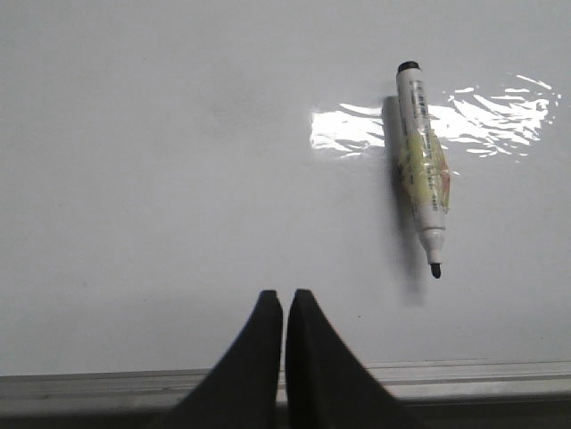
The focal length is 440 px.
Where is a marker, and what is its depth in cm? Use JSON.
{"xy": [425, 174], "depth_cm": 24.4}
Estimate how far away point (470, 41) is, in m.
0.30
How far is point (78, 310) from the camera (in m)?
0.25
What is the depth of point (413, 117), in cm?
26.2
